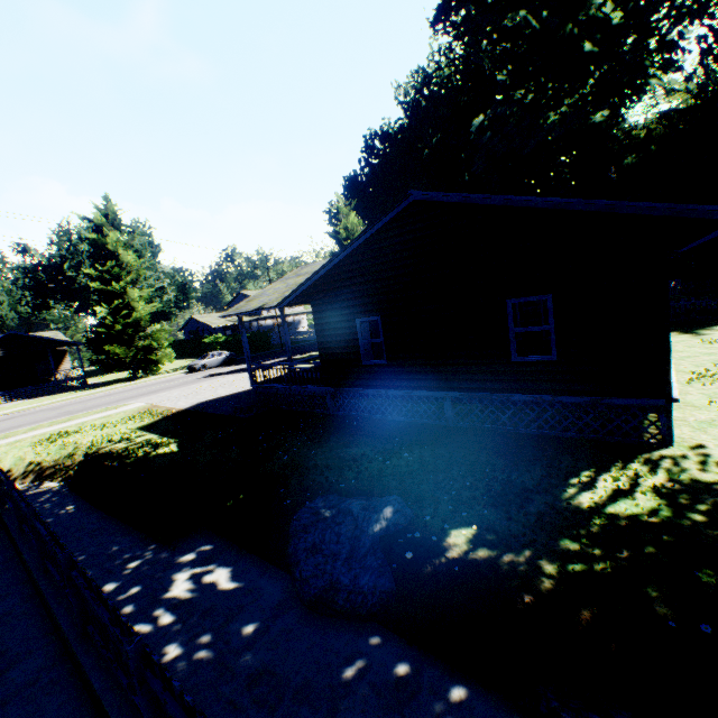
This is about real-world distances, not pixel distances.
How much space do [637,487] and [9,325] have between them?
4084 inches

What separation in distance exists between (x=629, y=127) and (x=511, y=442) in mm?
50358

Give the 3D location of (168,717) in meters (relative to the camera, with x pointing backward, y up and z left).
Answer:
(-3.06, -3.06, 1.62)

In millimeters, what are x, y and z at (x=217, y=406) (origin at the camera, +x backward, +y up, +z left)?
(-18484, -2455, 7307)

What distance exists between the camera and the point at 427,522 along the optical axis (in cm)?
639

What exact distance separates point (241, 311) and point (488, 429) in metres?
11.0

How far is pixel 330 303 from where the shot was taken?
42.3 ft

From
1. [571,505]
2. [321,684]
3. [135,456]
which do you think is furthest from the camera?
[135,456]

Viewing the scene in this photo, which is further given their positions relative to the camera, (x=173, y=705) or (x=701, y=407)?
(x=701, y=407)

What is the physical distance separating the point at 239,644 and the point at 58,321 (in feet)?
317

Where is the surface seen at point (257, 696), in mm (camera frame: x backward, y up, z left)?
(-4816, -4523, 1362)

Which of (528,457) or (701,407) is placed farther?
(701,407)

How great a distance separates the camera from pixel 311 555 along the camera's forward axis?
20.2 feet

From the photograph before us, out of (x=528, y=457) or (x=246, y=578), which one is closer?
(x=246, y=578)

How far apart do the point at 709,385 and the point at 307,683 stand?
13.5 metres

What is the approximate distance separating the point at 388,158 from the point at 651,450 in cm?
4774

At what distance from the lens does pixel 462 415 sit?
10.6 meters

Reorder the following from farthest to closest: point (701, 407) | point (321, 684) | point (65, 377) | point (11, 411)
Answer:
point (65, 377) > point (11, 411) > point (701, 407) > point (321, 684)

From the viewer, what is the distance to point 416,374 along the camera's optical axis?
11.2 meters

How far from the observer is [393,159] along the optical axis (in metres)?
43.1

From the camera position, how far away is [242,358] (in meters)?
42.3

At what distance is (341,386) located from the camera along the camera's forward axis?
43.9 feet

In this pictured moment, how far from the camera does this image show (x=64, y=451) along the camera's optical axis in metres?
15.5
